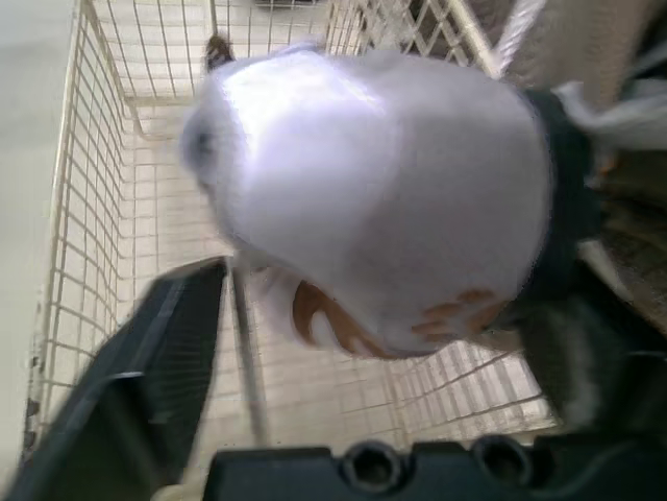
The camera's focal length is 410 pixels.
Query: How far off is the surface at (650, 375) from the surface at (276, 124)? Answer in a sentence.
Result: Taking depth into account, the surface at (276, 124) and the surface at (650, 375) are 7.0 cm apart.
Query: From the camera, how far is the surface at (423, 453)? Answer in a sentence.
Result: The range from the camera to the surface at (423, 453) is 5.8 cm.
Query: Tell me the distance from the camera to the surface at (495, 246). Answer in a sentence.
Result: Relative to the camera, the surface at (495, 246) sits at a depth of 6.6 cm.
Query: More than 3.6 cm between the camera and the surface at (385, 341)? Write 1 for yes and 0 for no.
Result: 1
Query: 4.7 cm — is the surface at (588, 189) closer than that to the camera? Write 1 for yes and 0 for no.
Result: 0
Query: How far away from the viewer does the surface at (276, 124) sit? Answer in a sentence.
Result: The camera is separated from the surface at (276, 124) by 6.2 cm.
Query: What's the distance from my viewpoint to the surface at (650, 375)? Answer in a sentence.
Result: Seen from the camera, the surface at (650, 375) lies at a depth of 6.3 cm.
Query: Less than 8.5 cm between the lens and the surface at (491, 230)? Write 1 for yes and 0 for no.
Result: 1
